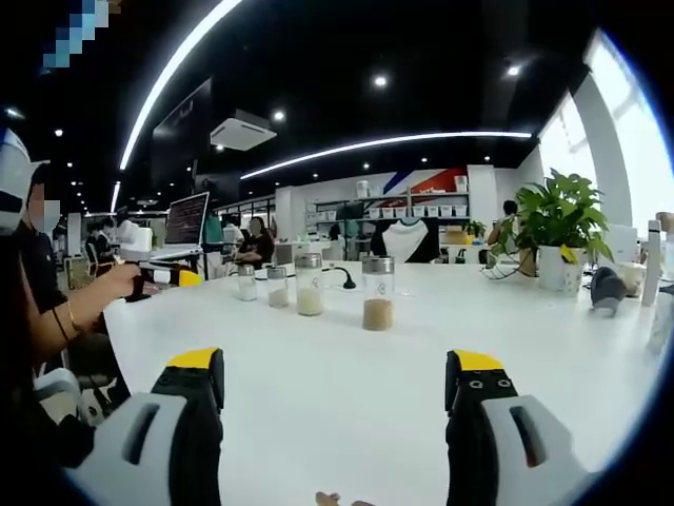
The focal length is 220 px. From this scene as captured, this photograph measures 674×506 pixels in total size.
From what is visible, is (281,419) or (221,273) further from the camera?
(221,273)

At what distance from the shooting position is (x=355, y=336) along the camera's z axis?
13.28 inches

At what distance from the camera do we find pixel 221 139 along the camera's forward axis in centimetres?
292.3

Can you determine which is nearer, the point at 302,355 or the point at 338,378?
the point at 338,378

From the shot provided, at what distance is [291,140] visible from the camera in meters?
3.98

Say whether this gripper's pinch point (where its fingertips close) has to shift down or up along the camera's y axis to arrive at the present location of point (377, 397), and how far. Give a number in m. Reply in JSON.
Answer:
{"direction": "down", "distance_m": 0.091}

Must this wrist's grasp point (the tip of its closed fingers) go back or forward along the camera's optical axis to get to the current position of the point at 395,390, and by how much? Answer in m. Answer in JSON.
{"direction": "forward", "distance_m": 0.069}

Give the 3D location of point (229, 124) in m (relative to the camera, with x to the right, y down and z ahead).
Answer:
(-1.470, -1.794, 2.490)

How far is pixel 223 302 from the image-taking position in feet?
1.71

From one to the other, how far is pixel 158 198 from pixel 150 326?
6195 mm

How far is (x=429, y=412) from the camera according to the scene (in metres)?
0.15

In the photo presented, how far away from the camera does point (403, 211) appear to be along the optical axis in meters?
4.97

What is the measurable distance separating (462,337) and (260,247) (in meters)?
2.59

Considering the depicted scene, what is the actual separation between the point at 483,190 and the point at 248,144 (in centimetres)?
483.8

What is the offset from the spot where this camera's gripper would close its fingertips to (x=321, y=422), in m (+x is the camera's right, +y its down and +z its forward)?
(-0.022, 0.095, 0.029)

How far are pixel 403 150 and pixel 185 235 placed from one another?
16.158 ft

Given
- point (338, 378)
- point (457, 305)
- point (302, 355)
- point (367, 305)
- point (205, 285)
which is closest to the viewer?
point (338, 378)

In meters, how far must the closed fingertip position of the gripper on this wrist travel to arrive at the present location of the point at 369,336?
0.23

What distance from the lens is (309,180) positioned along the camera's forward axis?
5777 millimetres

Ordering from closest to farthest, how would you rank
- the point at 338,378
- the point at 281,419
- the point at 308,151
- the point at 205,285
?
the point at 281,419 → the point at 338,378 → the point at 205,285 → the point at 308,151

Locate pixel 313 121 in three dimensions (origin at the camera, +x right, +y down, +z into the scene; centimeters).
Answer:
(-35.7, -225.8, 334.6)

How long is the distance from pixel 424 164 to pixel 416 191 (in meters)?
0.70

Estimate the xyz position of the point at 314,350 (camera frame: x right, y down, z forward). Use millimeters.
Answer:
(-28, 139, 297)

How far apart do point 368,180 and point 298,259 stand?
18.163 ft

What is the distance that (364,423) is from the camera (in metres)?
0.15

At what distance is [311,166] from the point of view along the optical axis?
5.38 metres
